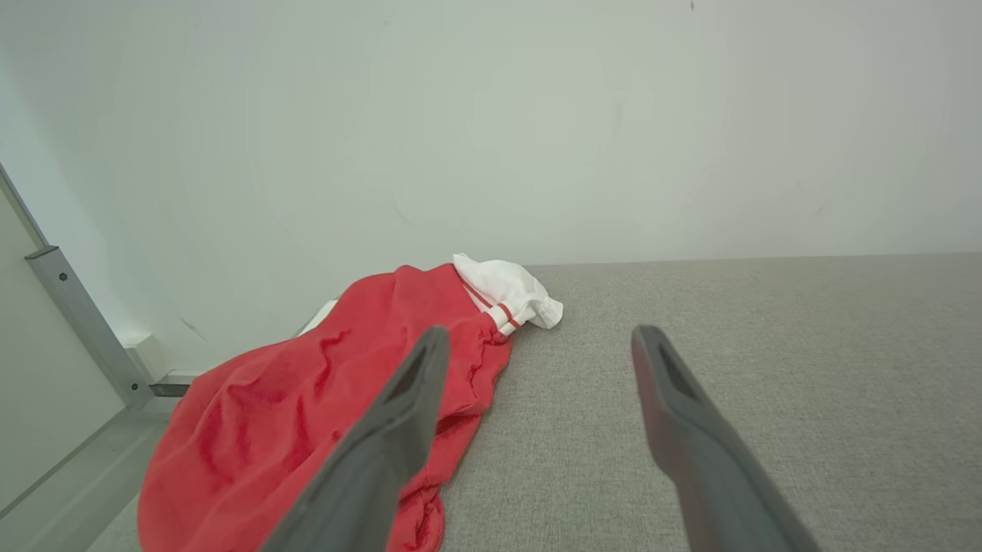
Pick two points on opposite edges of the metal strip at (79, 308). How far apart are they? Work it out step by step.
Physical size ≈ 29.1 cm
Opposite edges: (40, 250), (143, 403)
Size in pixels = √((143 - 40)² + (403 - 250)²) = 184 px
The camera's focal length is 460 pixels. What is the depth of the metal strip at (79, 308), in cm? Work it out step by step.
Distance = focal length · physical size / size in pixels = 460 · 29.1 / 184 = 72.8 cm
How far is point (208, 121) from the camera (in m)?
0.630
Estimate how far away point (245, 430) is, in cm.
27.7
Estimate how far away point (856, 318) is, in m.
0.345
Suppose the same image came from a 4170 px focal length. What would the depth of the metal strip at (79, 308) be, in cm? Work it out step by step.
Distance = focal length · physical size / size in pixels = 4170 · 29.1 / 184 = 659.5 cm
